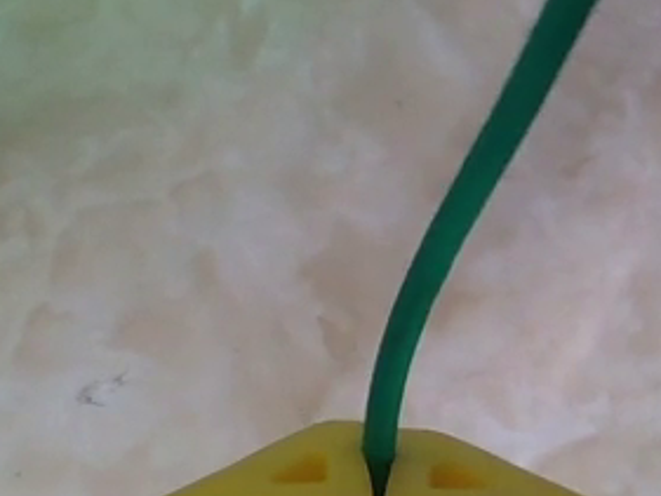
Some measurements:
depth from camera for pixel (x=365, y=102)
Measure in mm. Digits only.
344
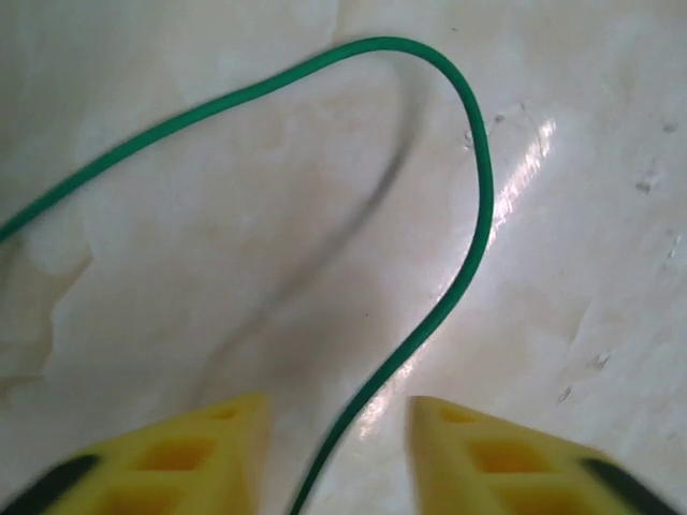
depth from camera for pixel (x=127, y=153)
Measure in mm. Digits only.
100
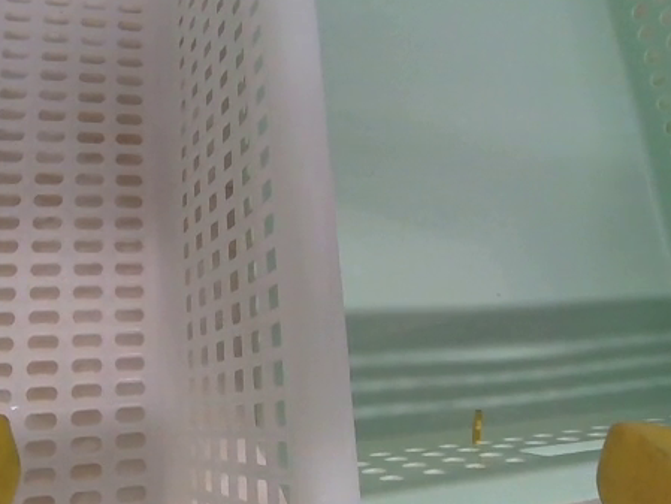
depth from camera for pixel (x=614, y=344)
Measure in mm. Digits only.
303
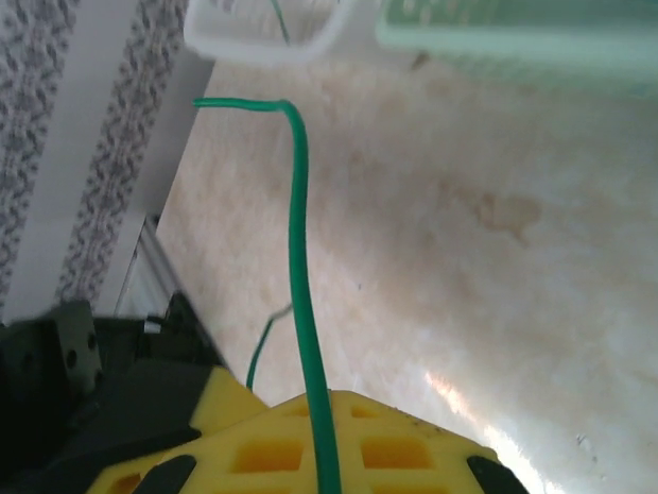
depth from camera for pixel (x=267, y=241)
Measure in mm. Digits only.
436
